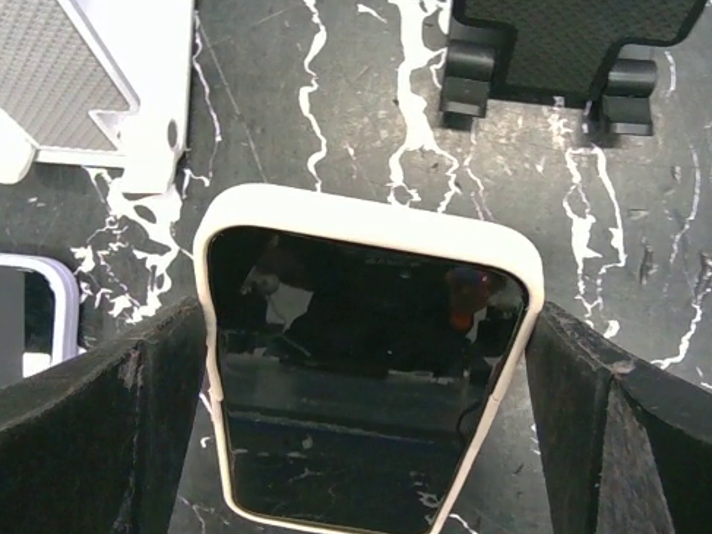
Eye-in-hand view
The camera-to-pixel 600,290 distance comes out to 22.3 centimeters.
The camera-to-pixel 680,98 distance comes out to 21.4 centimeters.
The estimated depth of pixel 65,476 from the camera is 8.6 centimeters.
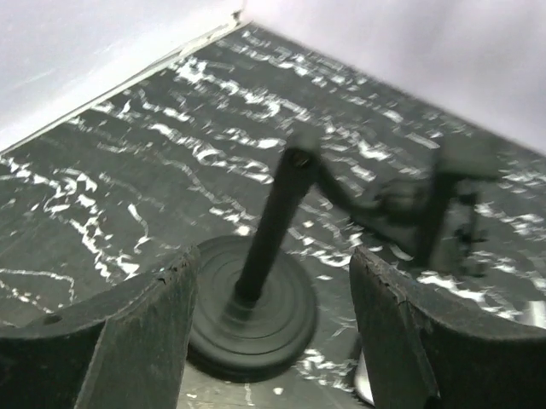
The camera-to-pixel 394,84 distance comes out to 65.2 centimeters.
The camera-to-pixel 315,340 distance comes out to 26.8 centimeters.
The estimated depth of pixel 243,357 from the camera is 23.4 centimeters.
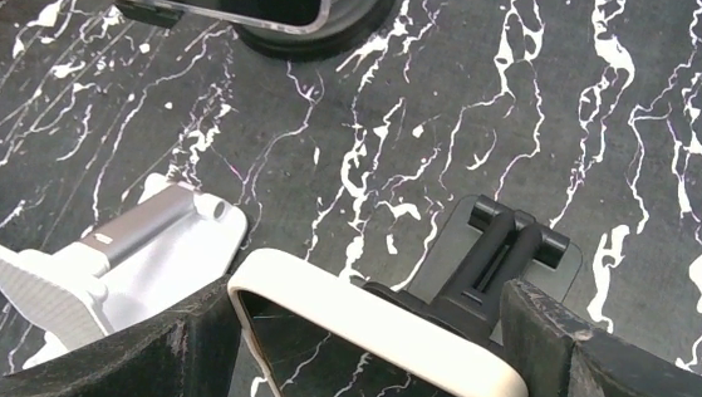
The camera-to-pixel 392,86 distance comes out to 32.6 centimeters.
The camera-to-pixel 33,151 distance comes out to 35.6 centimeters.
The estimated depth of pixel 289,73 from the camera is 34.2 centimeters.
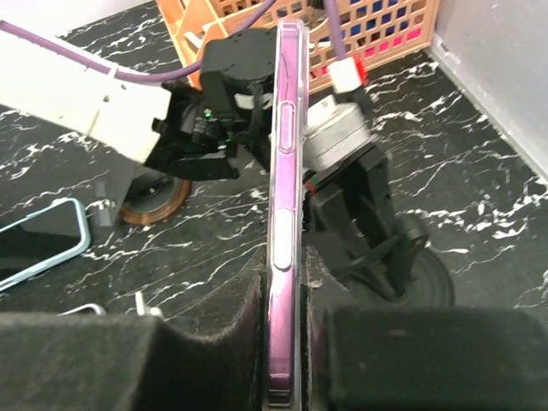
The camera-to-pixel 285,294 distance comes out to 10.4 centimeters.
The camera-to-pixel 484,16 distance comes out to 39.9 centimeters.
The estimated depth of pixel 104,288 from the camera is 41.3 centimeters.
